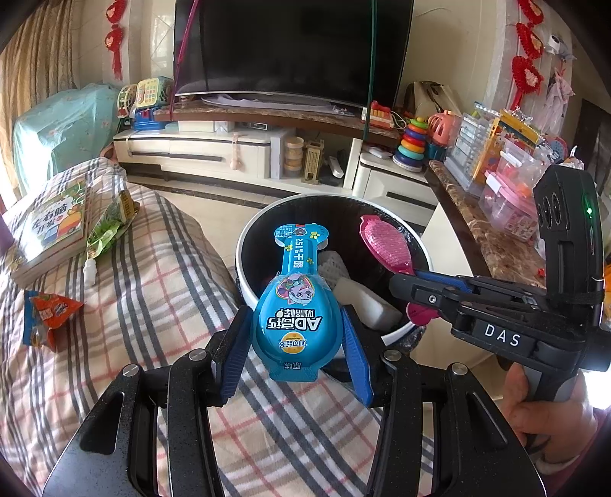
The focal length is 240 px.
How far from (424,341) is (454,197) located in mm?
405

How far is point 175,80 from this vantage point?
88.5 centimetres

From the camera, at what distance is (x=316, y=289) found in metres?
0.117

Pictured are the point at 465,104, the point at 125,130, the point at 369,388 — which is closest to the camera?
the point at 369,388

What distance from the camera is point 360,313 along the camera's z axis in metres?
0.244

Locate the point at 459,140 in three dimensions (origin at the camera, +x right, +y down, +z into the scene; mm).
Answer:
(503, -339, 525)

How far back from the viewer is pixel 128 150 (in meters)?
1.148

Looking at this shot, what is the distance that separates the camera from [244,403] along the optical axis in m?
0.142

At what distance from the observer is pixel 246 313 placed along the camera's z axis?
0.352ft

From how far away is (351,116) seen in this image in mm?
947

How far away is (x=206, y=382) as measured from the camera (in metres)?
0.066

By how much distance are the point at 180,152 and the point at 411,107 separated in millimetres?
1237

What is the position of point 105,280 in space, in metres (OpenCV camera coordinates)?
(-0.205, 0.031, 0.195)

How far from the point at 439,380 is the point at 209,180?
133.1 centimetres

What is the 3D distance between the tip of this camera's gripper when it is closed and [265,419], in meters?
0.085

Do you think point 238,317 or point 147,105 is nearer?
point 238,317

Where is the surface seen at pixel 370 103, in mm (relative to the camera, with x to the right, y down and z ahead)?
(319, -618, 807)

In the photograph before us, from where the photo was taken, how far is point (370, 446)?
0.124 metres

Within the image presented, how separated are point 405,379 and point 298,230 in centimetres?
11.5

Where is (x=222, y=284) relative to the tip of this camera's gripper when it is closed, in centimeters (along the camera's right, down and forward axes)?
(-6.9, -0.3, 8.9)

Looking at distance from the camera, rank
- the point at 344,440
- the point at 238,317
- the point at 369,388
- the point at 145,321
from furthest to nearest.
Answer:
the point at 145,321
the point at 344,440
the point at 238,317
the point at 369,388

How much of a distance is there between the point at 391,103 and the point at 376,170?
35.8 centimetres

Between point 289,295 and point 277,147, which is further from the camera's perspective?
point 277,147

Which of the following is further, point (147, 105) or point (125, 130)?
point (125, 130)

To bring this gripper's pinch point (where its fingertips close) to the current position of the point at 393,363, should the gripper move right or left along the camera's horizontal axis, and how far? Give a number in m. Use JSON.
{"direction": "right", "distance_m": 0.035}

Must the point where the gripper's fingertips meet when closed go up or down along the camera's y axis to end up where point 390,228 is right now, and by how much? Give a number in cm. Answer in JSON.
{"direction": "up", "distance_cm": 5.5}

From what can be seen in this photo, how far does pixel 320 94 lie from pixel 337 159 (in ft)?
1.240
